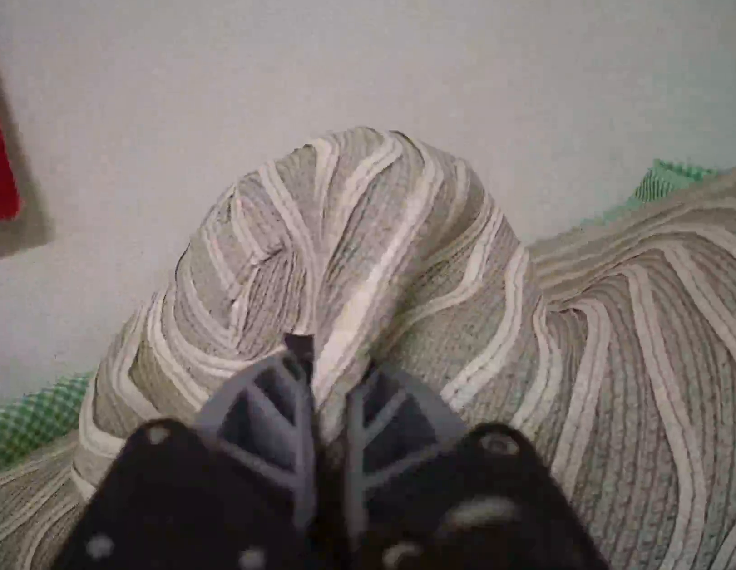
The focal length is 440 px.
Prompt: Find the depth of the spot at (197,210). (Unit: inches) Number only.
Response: 11.6

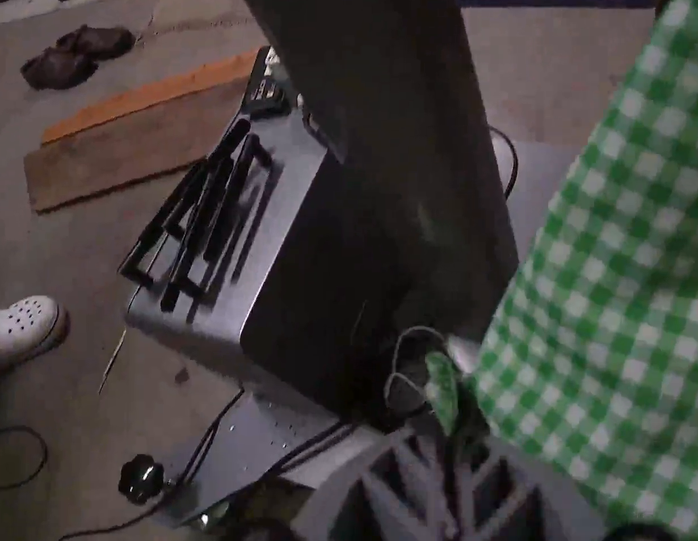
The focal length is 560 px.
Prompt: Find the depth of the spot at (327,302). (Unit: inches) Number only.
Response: 22.9

